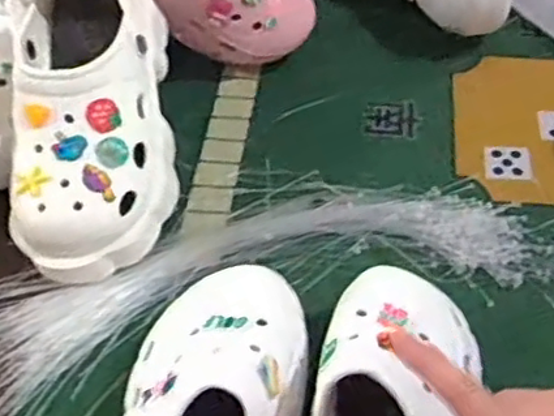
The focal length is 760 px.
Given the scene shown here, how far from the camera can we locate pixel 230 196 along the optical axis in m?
0.71

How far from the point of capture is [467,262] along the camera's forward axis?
61.7 cm

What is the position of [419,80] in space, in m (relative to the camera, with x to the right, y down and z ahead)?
(0.148, -0.133, 0.782)

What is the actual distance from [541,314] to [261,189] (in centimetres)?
27.4

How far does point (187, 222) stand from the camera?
68.4 cm

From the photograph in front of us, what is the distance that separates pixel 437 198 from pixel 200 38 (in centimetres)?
28.9

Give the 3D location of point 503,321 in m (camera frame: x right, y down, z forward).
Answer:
(0.183, 0.092, 0.590)

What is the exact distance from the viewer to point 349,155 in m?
0.75

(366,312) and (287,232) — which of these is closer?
(366,312)

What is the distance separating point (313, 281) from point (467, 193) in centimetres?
15.9

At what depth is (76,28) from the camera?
0.65 m

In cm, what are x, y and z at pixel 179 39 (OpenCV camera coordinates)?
(-9.5, -16.8, 79.4)

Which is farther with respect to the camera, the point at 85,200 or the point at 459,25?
the point at 459,25

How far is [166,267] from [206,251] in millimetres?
37

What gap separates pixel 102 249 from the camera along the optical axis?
605 millimetres

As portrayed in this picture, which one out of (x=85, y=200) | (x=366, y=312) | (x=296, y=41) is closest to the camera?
(x=366, y=312)

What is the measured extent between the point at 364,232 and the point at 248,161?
0.493ft

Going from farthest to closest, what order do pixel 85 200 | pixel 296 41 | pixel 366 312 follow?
pixel 296 41, pixel 85 200, pixel 366 312

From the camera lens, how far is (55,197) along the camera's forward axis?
1.973ft

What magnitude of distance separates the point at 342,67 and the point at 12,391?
0.45 m

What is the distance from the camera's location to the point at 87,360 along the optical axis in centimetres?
59.4

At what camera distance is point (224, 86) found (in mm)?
802

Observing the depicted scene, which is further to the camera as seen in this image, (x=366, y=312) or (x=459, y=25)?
(x=459, y=25)
